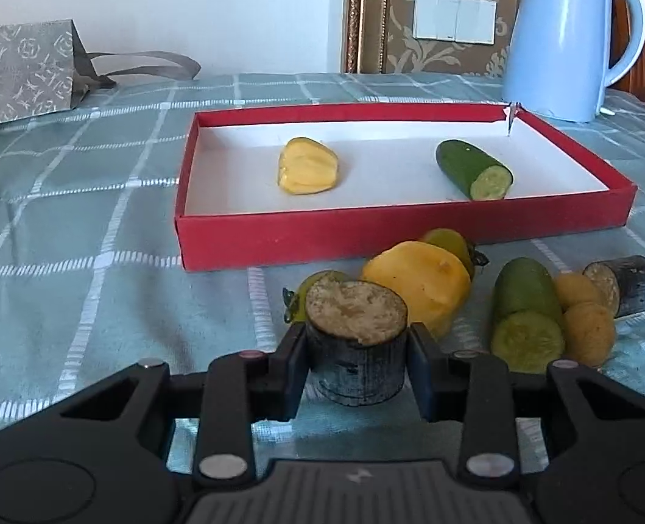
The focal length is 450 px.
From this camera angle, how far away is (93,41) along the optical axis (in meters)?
0.69

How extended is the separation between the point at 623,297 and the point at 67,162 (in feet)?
1.43

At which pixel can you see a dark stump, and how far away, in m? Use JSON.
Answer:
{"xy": [357, 342], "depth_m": 0.130}

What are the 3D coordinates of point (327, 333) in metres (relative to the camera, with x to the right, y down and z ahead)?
(0.001, 0.021, 0.133)

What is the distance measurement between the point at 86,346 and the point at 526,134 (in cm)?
41.3

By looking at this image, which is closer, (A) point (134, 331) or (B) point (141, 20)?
(A) point (134, 331)

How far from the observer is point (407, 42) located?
29.42 inches

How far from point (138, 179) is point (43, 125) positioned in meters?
0.24

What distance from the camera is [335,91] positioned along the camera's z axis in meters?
0.57

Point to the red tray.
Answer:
[400, 232]

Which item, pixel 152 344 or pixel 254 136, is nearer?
pixel 152 344

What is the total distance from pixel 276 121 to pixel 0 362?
29.4 cm

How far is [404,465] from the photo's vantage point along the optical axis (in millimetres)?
63

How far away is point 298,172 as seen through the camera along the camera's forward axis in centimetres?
30.1

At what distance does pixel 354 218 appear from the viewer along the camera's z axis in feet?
0.77

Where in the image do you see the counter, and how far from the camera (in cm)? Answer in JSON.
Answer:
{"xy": [28, 281], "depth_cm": 22.5}

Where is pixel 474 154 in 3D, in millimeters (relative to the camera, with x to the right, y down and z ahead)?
(109, -77, 311)

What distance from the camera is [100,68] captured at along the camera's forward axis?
0.63 metres

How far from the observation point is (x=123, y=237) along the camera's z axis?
0.866ft

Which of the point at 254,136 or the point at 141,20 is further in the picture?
the point at 141,20
